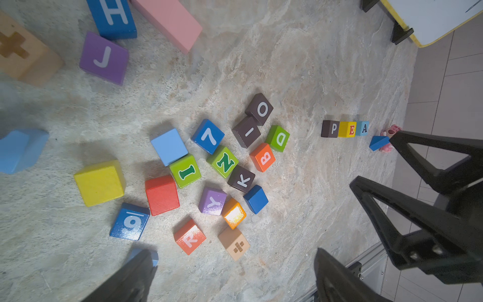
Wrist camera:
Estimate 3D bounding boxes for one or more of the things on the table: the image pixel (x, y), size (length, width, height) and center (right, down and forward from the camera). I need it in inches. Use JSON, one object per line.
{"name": "green block", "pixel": [222, 160], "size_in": [1.2, 1.1, 0.8], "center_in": [-1.0, 0.5, 8.6]}
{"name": "orange block", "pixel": [190, 236], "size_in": [1.2, 1.1, 0.6], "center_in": [-2.6, 4.0, 8.3]}
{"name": "orange block", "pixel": [233, 212], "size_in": [1.1, 1.1, 0.7], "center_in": [-0.5, 3.2, 9.3]}

